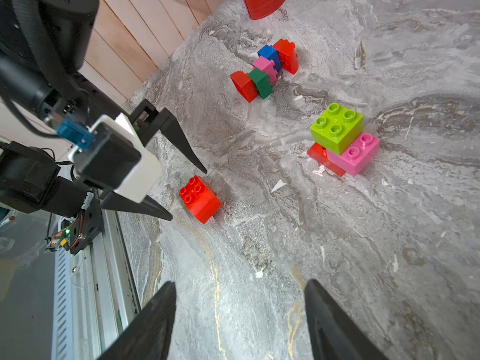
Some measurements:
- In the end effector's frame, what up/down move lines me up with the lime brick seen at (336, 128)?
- Up 4.6 cm.
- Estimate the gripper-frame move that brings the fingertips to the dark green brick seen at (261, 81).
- Right 2.6 cm, then up 7.3 cm, then forward 26.8 cm.
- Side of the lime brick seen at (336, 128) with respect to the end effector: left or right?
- Right.
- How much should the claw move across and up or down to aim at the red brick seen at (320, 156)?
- Right 8.3 cm, then up 0.9 cm.
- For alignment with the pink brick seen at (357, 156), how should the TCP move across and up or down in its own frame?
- Right 9.9 cm, then up 2.5 cm.
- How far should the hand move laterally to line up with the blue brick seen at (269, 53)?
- Right 4.0 cm.
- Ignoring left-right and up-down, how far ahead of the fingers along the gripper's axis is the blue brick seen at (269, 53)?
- 30.5 cm.
